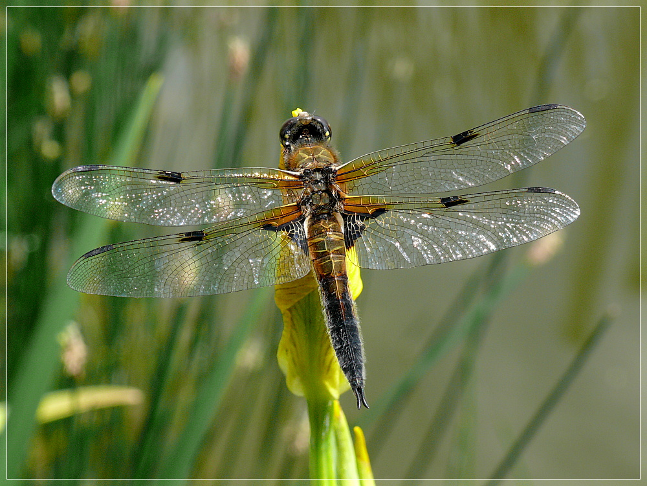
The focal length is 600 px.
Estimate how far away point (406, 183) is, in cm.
9.2
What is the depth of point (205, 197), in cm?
8.8
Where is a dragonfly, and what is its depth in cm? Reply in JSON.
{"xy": [323, 217], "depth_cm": 8.1}
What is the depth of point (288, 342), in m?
0.066
